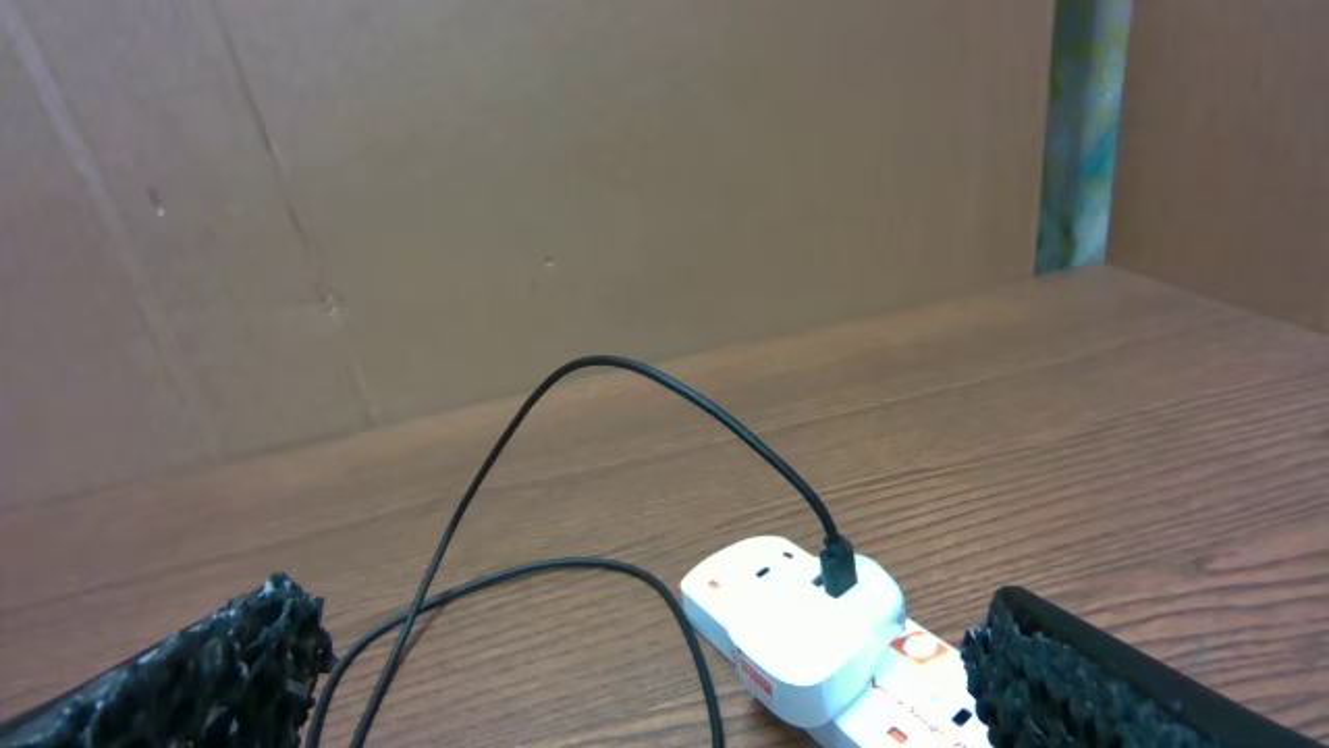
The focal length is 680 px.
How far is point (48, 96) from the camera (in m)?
0.500
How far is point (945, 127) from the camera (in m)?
0.614
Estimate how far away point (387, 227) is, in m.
0.571
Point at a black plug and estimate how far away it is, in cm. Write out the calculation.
Location: (837, 553)
Opposite edges: (835, 541), (841, 593)
Size in pixels = √((841 − 835)² + (593 − 541)²) = 52 px
Real size ≈ 2.2 cm
Distance from the camera = focal length × real size / size in pixels = 680 × 2.2 / 52 = 28.8 cm
